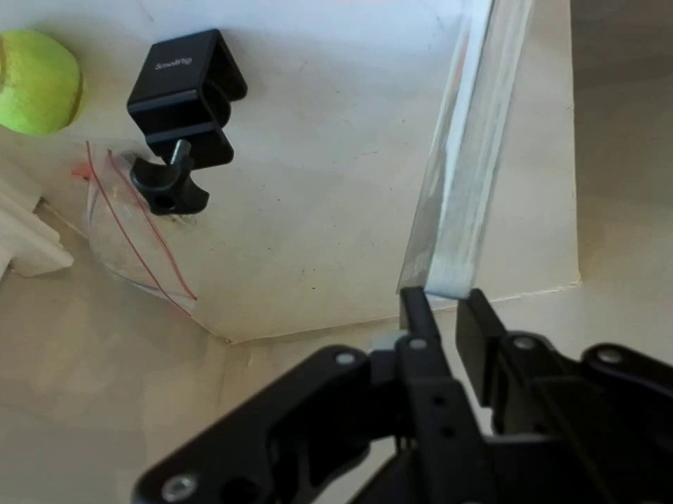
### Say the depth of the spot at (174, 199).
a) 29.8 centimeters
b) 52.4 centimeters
a

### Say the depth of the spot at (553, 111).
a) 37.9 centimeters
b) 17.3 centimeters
a

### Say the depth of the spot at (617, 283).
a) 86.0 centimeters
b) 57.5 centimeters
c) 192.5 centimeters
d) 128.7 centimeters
b

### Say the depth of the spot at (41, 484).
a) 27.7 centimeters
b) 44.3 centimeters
b

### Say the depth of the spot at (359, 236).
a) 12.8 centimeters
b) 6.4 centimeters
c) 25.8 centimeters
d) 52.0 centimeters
d

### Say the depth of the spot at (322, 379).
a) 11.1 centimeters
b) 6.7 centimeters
a

